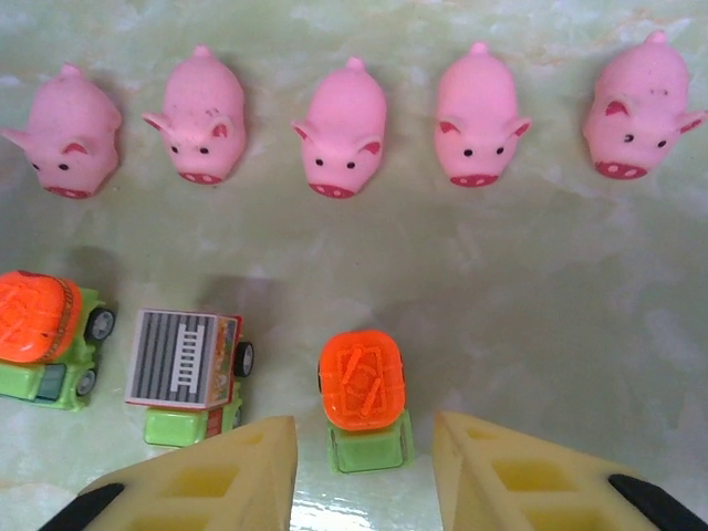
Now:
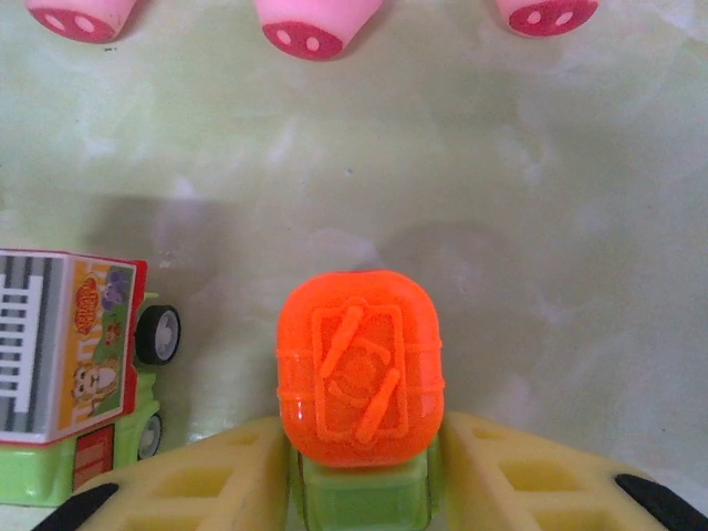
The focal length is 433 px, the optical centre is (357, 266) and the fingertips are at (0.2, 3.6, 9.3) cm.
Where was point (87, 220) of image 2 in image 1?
[198, 289]
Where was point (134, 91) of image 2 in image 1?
[230, 213]
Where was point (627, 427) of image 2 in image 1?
[522, 421]
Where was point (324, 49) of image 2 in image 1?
[343, 195]
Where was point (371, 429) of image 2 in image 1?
[368, 408]
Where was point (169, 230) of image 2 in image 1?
[248, 296]
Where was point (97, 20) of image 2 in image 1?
[214, 176]
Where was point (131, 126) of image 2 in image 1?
[227, 234]
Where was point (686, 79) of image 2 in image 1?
[556, 212]
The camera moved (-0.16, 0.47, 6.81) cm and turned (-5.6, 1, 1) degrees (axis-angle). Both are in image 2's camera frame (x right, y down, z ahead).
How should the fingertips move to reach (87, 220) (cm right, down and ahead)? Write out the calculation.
Match in image 1: (198, 289)
Lens distortion: small
Without the rotation = (198, 289) rotated by (5.6, -1, -1) degrees = (190, 250)
Disparity in x = 190 - 87 = 103 px
Pixels from centre = 190 - 357 = -167 px
Depth = (focal length · move right - pixels from centre · move ahead) / disparity = (433 · (-0.16) - (-167) · 6.81) / 103 = (-69.28 - (-1137.27)) / 103 = 1067.99 / 103 = 10.4 cm
Right of the camera = (x - centre x) · depth / focal length = (87 - 357) · 10.4 / 433 = -6.5 cm
Down from the camera = (y - centre y) · depth / focal length = (220 - 266) · 10.4 / 433 = -1.1 cm
Offset = (right, down, depth) - fingertips = (-6.5, -1.1, 10.4) - (0.2, 3.6, 9.3) = (-6.7, -4.7, 1.1) cm
Would closing now pinch that exact spot? no
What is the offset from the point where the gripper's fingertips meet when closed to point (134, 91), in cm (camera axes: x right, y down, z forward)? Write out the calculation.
Match in image 1: (230, 213)
Lens distortion: small
Without the rotation = (230, 213) rotated by (5.6, -1, -1) degrees = (218, 171)
Disparity in x = 218 - 134 = 84 px
Pixels from centre = 218 - 357 = -139 px
Depth = (focal length · move right - pixels from centre · move ahead) / disparity = (433 · (-0.16) - (-139) · 6.81) / 84 = (-69.28 - (-946.59)) / 84 = 877.31 / 84 = 10.4 cm
Right of the camera = (x - centre x) · depth / focal length = (134 - 357) · 10.4 / 433 = -5.4 cm
Down from the camera = (y - centre y) · depth / focal length = (91 - 266) · 10.4 / 433 = -4.2 cm
Offset = (right, down, depth) - fingertips = (-5.4, -4.2, 10.4) - (0.2, 3.6, 9.3) = (-5.6, -7.8, 1.1) cm
Would closing now pinch that exact spot? no
